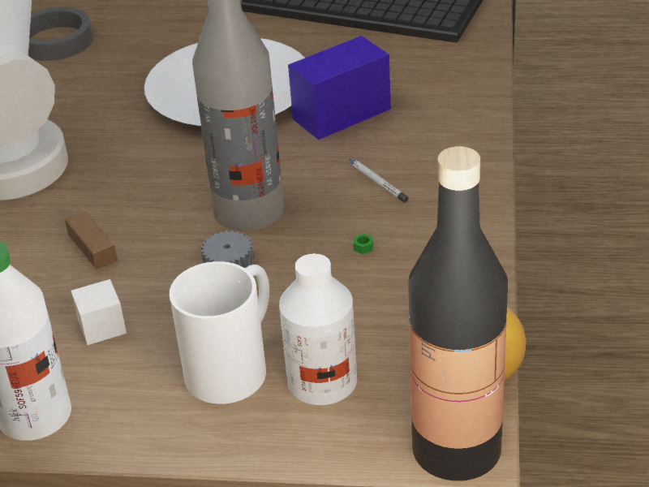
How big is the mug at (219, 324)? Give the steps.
Physical size ≈ 12.7 cm
Endpoints: (219, 261), (219, 403)
Size in pixels = 403 − 261 = 142 px
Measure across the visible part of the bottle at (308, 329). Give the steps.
Physical size ≈ 6.2 cm
Endpoints: (282, 332), (354, 326)
Size in pixels = √((354 − 282)² + (332 − 326)²) = 72 px
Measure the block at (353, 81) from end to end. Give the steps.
Physical size ≈ 12.0 cm
Endpoints: (291, 106), (388, 68)
Size in pixels = √((388 − 291)² + (106 − 68)²) = 104 px
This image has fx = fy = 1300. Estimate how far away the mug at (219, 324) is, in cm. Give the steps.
Depth = focal length × physical size / size in pixels = 1300 × 12.7 / 142 = 116.3 cm
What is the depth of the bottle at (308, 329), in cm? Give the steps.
Depth = focal length × physical size / size in pixels = 1300 × 6.2 / 72 = 111.9 cm
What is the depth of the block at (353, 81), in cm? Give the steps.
Depth = focal length × physical size / size in pixels = 1300 × 12.0 / 104 = 150.0 cm
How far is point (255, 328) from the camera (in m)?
1.15
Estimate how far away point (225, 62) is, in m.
1.24
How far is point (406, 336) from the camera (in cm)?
122.5
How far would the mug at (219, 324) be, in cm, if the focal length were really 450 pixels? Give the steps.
Depth = focal length × physical size / size in pixels = 450 × 12.7 / 142 = 40.2 cm
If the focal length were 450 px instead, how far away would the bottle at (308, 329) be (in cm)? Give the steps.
Depth = focal length × physical size / size in pixels = 450 × 6.2 / 72 = 38.8 cm
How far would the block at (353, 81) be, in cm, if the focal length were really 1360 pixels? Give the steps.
Depth = focal length × physical size / size in pixels = 1360 × 12.0 / 104 = 156.9 cm
